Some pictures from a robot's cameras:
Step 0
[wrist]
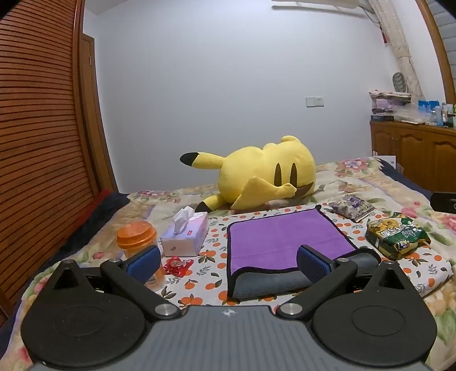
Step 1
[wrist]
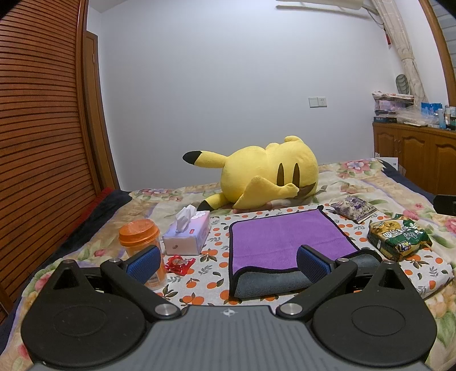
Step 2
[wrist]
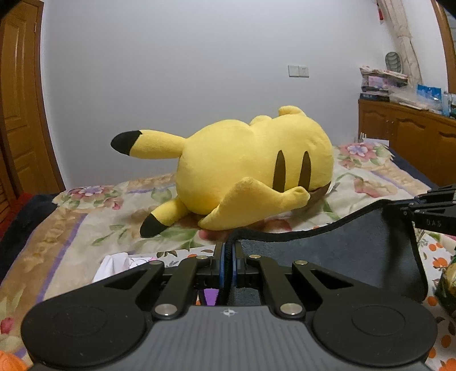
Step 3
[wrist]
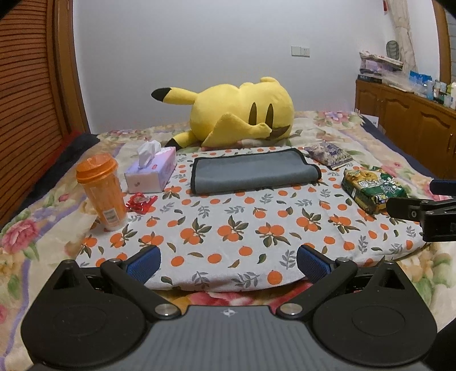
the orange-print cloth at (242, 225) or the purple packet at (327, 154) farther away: purple packet
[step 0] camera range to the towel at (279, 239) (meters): 0.53
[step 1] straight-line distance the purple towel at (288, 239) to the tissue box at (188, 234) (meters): 0.25
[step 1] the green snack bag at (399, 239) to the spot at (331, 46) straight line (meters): 2.00
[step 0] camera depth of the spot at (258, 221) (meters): 0.65
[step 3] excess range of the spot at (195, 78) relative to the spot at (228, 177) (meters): 1.09
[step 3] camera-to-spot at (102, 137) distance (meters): 0.90
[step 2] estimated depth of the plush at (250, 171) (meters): 0.44
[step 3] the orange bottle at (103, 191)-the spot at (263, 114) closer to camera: orange bottle at (103, 191)
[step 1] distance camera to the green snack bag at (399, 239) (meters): 0.35
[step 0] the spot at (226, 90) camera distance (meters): 1.69
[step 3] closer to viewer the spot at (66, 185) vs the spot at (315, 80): spot at (66, 185)
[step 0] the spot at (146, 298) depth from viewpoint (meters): 0.07
